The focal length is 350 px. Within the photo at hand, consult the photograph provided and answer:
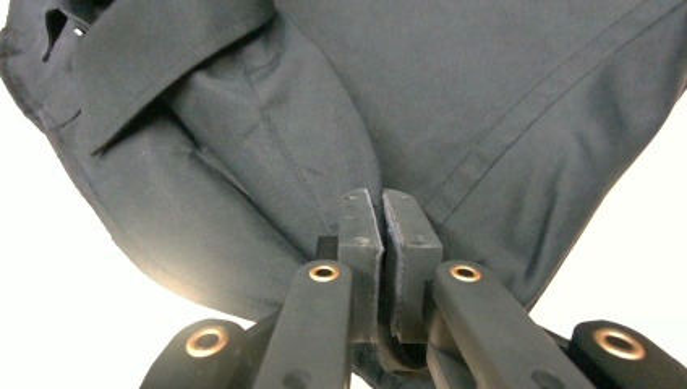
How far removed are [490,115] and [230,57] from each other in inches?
4.86

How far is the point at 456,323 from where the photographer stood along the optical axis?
0.06 m

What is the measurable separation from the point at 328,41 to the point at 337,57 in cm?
1.1

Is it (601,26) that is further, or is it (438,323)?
(601,26)

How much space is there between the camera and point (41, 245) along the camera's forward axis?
0.635 ft

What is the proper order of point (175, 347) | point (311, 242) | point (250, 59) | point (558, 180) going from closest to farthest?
point (175, 347), point (558, 180), point (311, 242), point (250, 59)

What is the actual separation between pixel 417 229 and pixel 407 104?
9.5 centimetres

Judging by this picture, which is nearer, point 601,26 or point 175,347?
point 175,347

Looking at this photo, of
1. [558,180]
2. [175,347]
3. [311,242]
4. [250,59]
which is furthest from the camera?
[250,59]

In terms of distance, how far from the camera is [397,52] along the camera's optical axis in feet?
0.56

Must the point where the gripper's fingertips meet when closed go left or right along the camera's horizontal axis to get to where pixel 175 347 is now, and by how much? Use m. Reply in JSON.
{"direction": "left", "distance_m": 0.035}

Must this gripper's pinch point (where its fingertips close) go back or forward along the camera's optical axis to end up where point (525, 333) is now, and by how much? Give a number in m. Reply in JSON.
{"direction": "back", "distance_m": 0.057}

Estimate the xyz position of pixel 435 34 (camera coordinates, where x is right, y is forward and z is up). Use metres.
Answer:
(0.043, 0.165, 0.075)

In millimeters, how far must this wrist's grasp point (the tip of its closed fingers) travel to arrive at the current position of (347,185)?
30

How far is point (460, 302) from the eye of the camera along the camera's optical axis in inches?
2.48

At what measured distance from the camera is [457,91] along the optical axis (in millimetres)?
157

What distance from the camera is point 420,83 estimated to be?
0.16 m

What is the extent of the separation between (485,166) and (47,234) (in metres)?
0.23

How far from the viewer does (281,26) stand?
7.11 inches

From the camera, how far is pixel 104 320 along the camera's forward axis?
171 mm

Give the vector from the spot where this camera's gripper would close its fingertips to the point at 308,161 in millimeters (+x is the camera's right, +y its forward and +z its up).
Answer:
(-23, 37, 20)

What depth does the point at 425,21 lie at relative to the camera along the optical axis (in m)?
0.17

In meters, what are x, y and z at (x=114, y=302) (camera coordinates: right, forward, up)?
(-0.113, 0.173, -0.054)

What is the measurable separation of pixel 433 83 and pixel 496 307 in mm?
124

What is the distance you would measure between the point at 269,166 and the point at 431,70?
3.41 inches

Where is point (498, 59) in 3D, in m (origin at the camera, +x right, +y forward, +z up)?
(0.068, 0.153, 0.059)

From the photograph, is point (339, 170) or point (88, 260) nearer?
point (339, 170)
